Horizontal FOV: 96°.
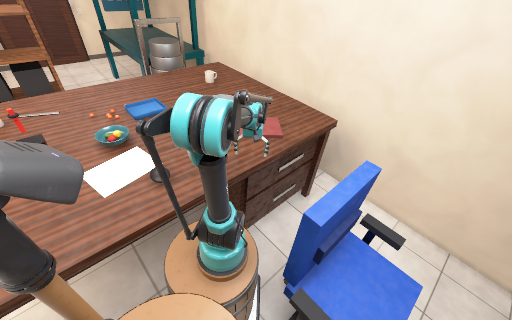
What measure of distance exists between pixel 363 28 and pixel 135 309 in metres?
2.004

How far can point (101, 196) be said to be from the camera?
101.2 centimetres

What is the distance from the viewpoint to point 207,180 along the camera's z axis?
53.5 centimetres

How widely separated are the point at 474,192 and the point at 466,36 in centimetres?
98.8

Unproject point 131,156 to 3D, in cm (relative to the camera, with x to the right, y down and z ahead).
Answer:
(-65.4, -1.8, 122.0)

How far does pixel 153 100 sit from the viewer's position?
1684 mm

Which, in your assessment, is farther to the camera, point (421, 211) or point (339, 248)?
point (421, 211)

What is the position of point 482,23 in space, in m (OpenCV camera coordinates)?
(1.207, -0.727, 1.237)

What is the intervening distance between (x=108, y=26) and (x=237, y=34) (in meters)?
3.271

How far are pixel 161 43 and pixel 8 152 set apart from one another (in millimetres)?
2394

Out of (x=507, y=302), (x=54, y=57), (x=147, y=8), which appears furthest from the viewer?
(x=54, y=57)

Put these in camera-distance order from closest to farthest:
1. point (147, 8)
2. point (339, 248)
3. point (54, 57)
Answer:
point (339, 248) → point (147, 8) → point (54, 57)

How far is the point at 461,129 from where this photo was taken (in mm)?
1478

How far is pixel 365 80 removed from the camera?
179.3cm

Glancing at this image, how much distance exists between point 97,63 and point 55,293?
5.184m

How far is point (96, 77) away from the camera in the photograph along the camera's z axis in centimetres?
383.7

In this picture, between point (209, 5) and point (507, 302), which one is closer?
point (507, 302)

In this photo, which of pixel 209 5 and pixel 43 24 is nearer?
pixel 209 5

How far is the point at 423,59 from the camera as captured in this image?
148.1cm

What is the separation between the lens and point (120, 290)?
1.454m

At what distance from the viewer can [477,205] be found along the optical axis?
157.4 centimetres

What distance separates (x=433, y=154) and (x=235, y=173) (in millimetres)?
1445

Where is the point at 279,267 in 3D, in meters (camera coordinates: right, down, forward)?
(0.167, 0.762, 1.646)
